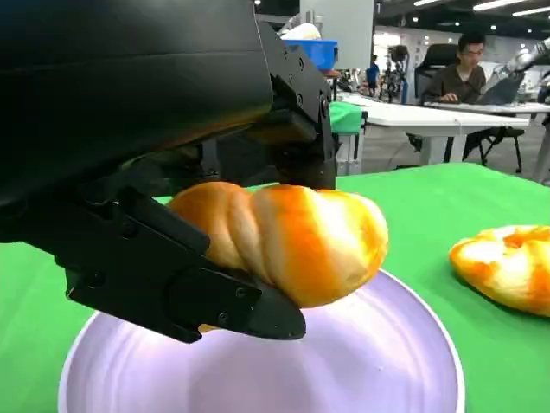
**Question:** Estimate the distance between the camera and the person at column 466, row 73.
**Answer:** 256.0 cm

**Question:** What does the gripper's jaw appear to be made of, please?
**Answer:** It appears to be made of black metal or hard plastic parts joined with small screws.

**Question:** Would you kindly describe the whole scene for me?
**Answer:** A black gripper is holding a golden-brown bread roll above a pale purple plate on a green surface, with another piece of bread off to the right. In the background, a man sits at a white desk in a bright indoor workspace.

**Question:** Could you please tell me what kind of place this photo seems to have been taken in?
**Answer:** It seems to be an indoor office or lab space with desks and ceiling lights.

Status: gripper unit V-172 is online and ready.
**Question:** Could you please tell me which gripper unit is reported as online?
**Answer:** The gripper unit reported as online is V-172.

